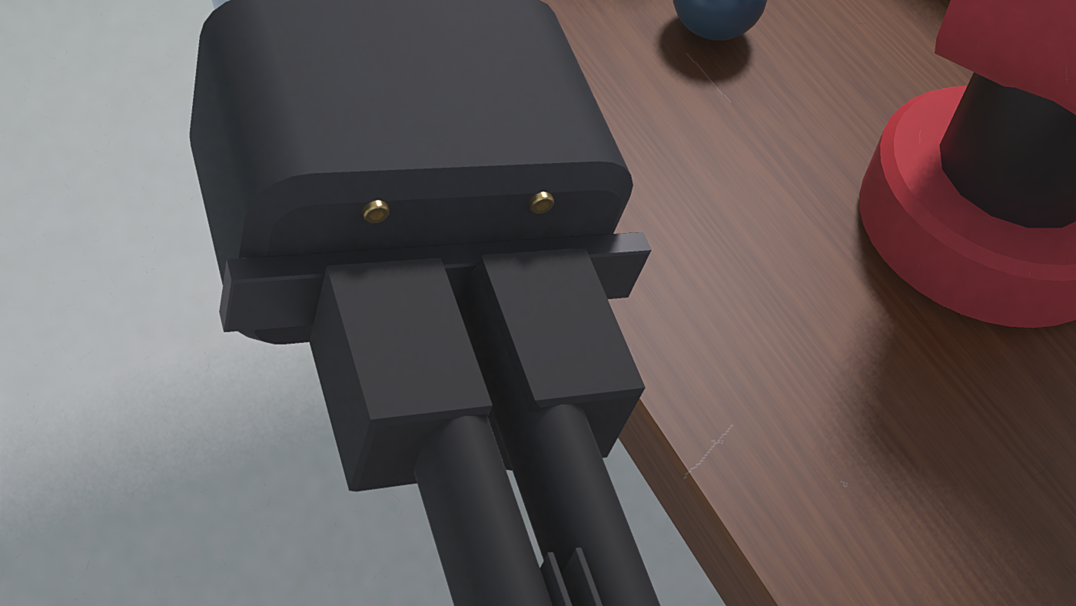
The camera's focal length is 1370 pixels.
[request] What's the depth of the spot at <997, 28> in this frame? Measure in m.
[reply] 0.447 m.
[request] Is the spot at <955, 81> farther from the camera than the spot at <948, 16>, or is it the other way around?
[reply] The spot at <955, 81>.
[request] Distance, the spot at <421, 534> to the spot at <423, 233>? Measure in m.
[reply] 1.259 m.
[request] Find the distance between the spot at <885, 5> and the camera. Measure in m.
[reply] 0.640 m.
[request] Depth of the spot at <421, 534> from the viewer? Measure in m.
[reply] 1.494 m.
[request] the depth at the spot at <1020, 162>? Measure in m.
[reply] 0.484 m.
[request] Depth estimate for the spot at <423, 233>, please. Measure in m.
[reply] 0.268 m.
